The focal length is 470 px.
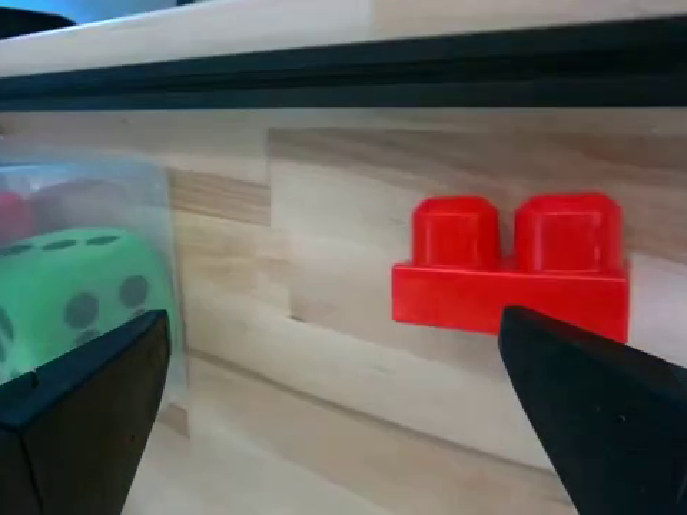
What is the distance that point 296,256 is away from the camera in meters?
0.209

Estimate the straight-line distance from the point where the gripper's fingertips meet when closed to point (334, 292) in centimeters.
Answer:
9.5

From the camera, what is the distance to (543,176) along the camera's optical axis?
0.149 meters

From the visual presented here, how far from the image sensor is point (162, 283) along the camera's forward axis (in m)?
0.244

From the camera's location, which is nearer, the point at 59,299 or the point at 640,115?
the point at 640,115

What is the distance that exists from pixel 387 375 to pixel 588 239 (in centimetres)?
10.3

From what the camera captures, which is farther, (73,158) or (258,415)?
(73,158)

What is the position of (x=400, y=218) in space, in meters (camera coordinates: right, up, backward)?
(0.021, 0.015, -0.178)

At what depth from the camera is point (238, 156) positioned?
0.209 m

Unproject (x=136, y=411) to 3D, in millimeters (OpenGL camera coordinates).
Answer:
(-39, -29, -85)

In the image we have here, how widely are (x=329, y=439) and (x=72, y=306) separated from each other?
0.139 metres

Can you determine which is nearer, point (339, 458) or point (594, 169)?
point (594, 169)

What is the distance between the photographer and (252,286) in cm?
22.9

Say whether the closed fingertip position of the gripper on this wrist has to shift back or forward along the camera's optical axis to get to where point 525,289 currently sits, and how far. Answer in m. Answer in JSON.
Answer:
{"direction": "forward", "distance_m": 0.025}

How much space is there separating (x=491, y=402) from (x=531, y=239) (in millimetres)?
76

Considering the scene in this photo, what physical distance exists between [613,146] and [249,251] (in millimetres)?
151

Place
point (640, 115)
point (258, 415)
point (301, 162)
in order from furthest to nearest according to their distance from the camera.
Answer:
point (258, 415) > point (301, 162) > point (640, 115)

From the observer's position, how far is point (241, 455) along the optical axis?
276mm

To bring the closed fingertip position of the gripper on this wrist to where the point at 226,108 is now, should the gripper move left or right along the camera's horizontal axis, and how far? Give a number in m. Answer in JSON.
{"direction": "left", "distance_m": 0.051}

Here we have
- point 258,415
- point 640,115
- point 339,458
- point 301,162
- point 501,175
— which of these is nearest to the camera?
point 640,115

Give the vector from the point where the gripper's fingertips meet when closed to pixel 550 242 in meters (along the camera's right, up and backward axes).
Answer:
(0.055, 0.022, -0.023)

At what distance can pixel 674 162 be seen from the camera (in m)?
0.132

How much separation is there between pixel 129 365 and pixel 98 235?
0.510 ft

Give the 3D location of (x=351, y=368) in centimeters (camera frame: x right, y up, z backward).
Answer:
(0.3, -5.0, -21.2)

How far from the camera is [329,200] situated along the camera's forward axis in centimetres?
19.1

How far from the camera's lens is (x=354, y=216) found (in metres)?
0.188

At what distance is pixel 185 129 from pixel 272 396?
0.475ft
